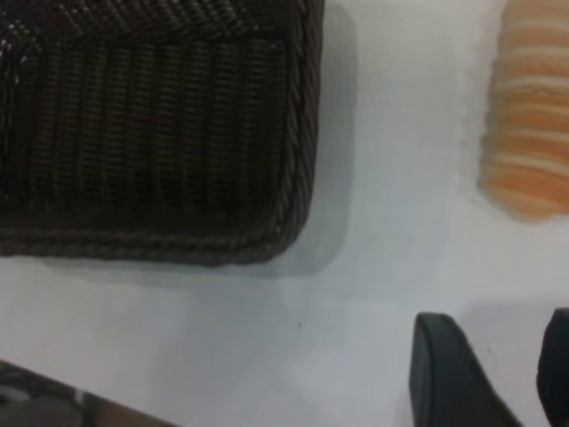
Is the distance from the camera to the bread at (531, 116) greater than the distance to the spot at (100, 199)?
No.
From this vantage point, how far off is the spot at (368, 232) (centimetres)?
That's 35.2 cm.
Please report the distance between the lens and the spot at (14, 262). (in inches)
About 16.7 in from the camera.
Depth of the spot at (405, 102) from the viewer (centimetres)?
I'd say 36.3 cm.
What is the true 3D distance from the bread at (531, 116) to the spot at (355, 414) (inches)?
Estimated: 7.9 in.
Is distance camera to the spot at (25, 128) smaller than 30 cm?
No.
